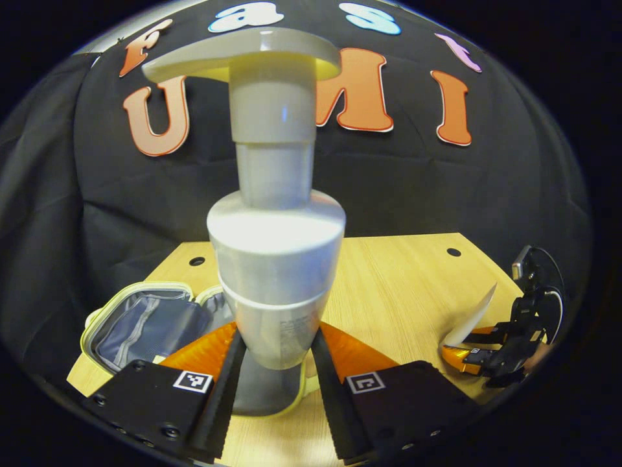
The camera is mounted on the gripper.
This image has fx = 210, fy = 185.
Prompt: Are the camera and the open suitcase located at column 150, row 322 more than 20 centimetres apart?
Response: Yes

Prompt: Estimate the distance that separates the open suitcase located at column 150, row 322 and the white pump bottle located at column 276, row 259. Round it. Spell it out.
Response: Forty-six centimetres

Prompt: I need to know which of the white pump bottle located at column 276, row 259 and the spot at column 174, row 200 is farther from the camera.
Response: The spot at column 174, row 200

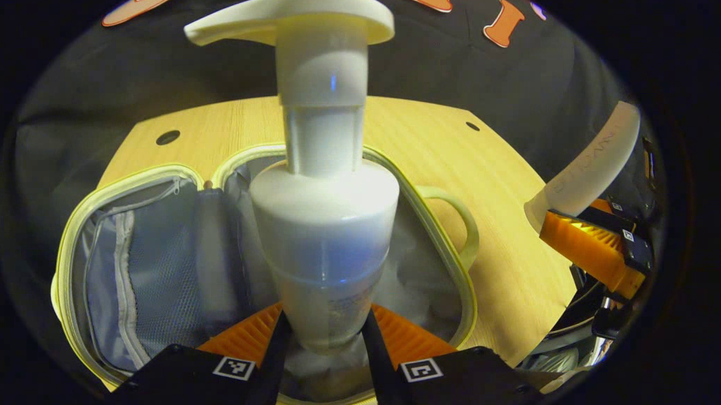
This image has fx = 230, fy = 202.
Prompt: Are the camera and the white pump bottle located at column 324, row 237 more than 3 centimetres apart?
Response: Yes

Prompt: Estimate the distance that separates the spot at column 309, row 144 and the white pump bottle located at column 324, row 237. Round it. Spell it out.
Response: Three centimetres

Prompt: I need to know which of the spot at column 492, row 93 and the spot at column 309, row 144 is farther from the camera.
Response: The spot at column 492, row 93

